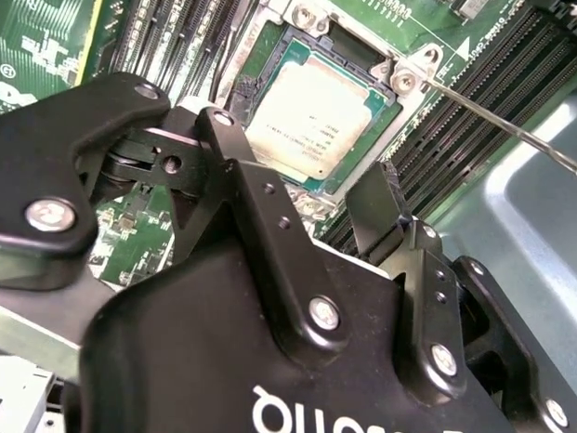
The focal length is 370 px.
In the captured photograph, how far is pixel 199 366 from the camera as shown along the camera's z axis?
0.056 m

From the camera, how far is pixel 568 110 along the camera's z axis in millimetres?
157

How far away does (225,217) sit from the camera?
99 millimetres

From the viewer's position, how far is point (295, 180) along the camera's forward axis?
0.169 metres

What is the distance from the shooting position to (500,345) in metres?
0.101

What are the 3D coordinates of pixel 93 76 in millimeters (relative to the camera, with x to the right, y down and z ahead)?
(-65, -47, 121)

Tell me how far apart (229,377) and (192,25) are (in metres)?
0.122

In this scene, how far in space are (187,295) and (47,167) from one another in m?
0.034

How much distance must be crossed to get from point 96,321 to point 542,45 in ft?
0.561

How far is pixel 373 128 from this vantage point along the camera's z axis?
0.159 meters

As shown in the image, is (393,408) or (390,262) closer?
(393,408)

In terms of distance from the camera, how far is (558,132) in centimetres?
15.9

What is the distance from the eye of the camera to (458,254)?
0.576ft

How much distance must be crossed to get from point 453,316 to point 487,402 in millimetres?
19

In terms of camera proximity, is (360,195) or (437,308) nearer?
(437,308)

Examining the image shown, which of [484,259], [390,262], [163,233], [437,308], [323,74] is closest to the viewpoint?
[437,308]

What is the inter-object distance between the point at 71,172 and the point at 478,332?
4.47 inches

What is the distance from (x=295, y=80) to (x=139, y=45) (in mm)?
58

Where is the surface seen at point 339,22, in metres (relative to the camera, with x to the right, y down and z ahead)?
(0.018, -0.068, 0.129)

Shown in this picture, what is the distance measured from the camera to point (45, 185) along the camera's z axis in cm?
6.2

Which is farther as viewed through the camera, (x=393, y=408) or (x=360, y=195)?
(x=360, y=195)

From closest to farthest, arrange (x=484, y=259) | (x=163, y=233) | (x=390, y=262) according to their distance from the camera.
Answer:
(x=390, y=262) → (x=484, y=259) → (x=163, y=233)

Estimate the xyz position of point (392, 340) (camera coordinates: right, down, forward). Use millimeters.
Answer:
(23, 27, 81)
